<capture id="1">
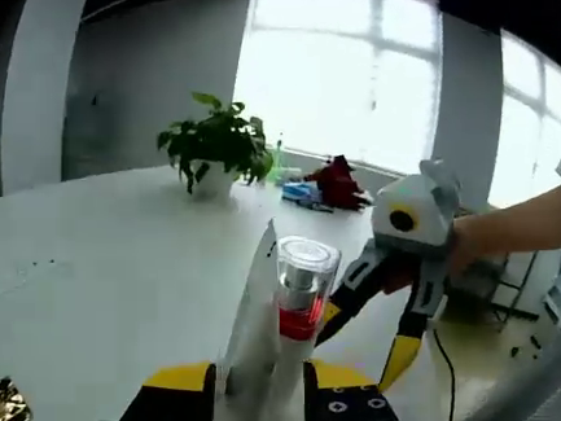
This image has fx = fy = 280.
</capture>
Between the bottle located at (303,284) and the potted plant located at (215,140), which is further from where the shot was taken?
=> The potted plant.
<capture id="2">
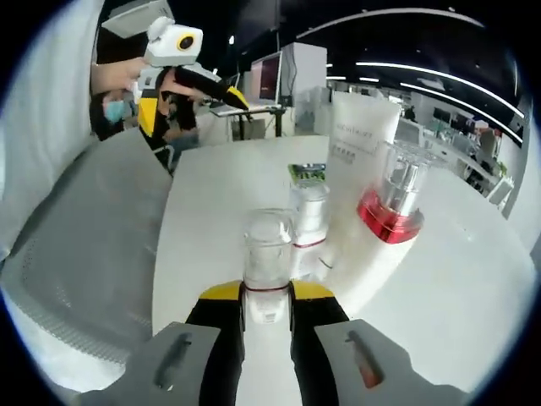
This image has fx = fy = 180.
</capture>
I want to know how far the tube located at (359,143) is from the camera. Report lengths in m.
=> 0.11 m.
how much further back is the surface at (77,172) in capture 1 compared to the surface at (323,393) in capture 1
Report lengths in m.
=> 2.67 m.
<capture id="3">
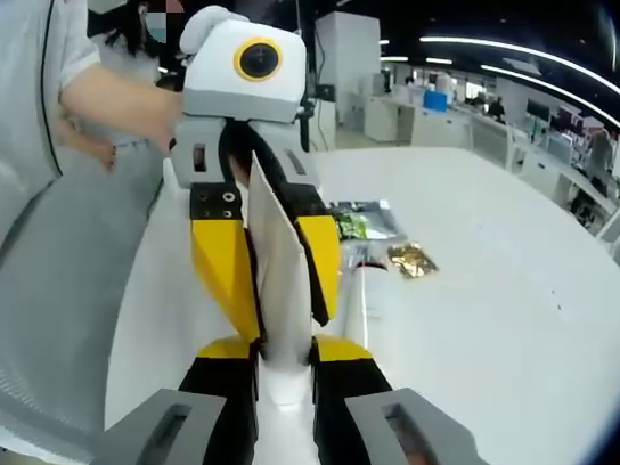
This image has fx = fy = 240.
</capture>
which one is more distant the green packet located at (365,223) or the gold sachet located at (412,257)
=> The green packet.
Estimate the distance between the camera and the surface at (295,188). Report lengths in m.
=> 0.12 m.
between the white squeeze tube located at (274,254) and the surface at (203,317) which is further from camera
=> The surface at (203,317).
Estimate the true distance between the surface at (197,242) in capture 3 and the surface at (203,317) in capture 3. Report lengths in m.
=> 0.19 m.
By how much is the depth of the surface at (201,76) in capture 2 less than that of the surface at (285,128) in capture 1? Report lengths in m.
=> 2.11 m.
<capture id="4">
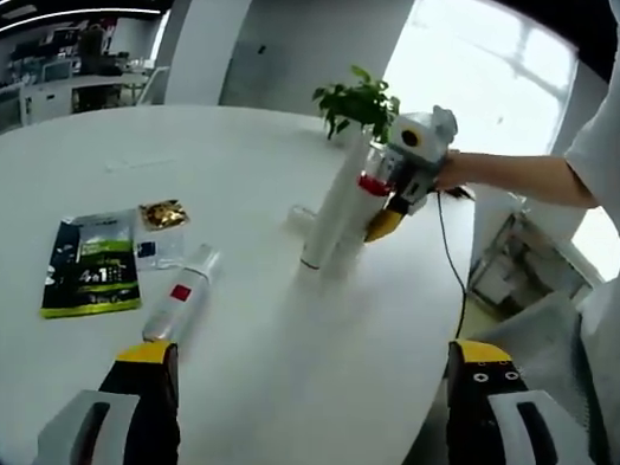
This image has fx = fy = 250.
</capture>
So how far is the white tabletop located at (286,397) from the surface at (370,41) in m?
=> 2.86 m.
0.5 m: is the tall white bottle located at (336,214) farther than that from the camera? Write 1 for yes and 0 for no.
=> 0
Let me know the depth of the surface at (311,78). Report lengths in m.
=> 2.48 m.
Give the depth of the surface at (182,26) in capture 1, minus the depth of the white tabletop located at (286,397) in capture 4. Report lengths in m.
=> 2.04 m.
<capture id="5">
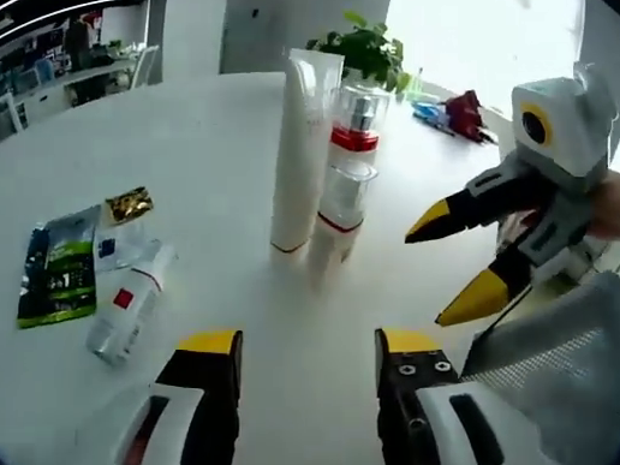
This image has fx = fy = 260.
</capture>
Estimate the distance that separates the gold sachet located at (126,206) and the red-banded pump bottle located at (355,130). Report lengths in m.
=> 0.28 m.
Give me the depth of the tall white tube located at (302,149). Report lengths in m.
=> 0.15 m.
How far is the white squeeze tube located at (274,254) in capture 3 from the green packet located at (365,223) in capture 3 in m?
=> 0.32 m.
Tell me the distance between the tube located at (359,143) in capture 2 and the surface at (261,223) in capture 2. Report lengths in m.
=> 0.09 m.
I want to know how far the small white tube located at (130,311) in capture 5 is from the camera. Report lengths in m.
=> 0.15 m.
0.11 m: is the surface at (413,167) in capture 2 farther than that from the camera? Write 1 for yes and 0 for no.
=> 0
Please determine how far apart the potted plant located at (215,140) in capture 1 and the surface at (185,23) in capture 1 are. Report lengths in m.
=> 2.31 m.
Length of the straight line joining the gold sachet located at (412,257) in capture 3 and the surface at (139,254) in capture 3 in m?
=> 0.41 m.
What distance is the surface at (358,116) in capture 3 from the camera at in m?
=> 3.83 m.
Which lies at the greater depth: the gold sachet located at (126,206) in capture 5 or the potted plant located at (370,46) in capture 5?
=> The potted plant.
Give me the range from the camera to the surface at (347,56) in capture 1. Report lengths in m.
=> 2.06 m.
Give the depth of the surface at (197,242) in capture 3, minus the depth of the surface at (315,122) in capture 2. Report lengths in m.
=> -3.46 m.
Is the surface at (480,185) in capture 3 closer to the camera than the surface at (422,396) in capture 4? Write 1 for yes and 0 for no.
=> 0
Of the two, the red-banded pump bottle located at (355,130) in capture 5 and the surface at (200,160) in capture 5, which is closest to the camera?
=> The red-banded pump bottle located at (355,130) in capture 5.
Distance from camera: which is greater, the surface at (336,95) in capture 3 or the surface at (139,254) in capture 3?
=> The surface at (336,95) in capture 3.
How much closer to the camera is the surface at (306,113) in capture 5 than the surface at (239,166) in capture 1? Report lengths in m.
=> 0.71 m.
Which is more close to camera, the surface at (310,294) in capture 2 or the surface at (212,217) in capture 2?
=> The surface at (310,294) in capture 2.
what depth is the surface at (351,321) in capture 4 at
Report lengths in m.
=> 0.26 m.
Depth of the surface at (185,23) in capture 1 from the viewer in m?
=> 2.20 m.
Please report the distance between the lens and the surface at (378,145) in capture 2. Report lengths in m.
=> 0.09 m.
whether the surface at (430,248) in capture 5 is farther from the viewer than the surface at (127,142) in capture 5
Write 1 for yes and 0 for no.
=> 0
